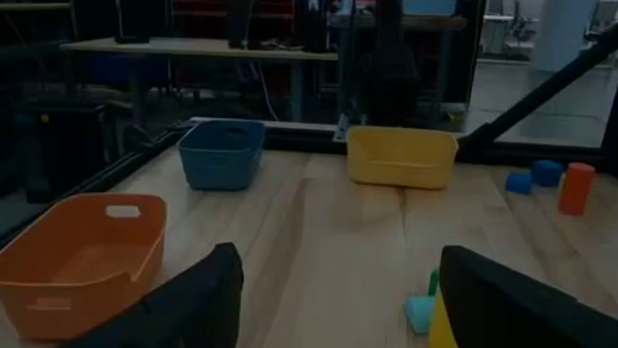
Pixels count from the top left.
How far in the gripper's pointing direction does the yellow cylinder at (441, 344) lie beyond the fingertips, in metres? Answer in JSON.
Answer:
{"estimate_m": 0.172}
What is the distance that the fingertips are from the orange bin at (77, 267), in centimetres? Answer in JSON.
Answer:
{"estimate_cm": 38.3}
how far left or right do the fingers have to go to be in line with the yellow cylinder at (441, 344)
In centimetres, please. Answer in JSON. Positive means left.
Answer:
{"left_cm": -8.6}
